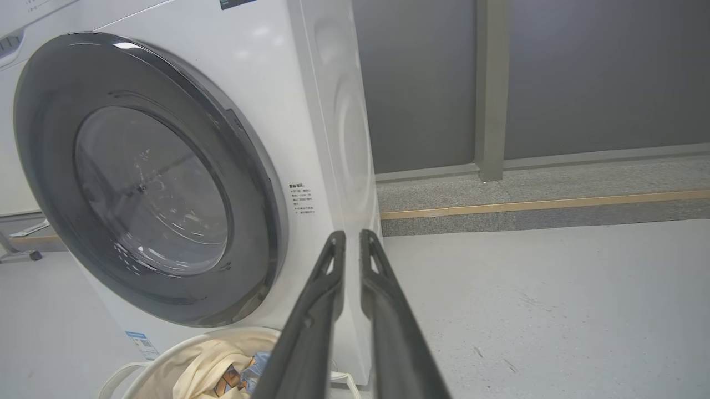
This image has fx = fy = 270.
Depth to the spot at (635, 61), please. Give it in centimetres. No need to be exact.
95 centimeters
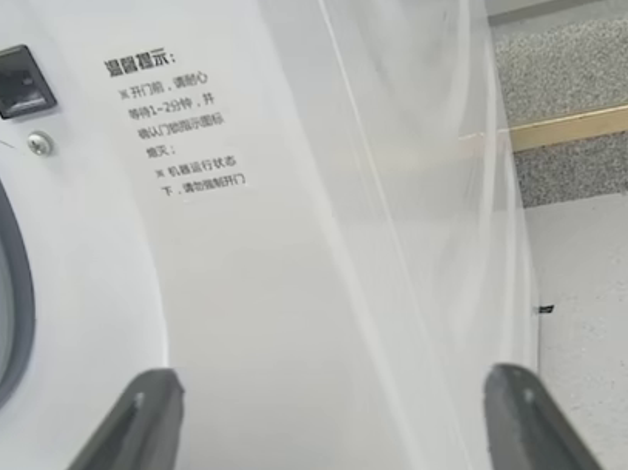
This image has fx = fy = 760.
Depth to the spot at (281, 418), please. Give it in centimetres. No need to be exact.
30 centimeters
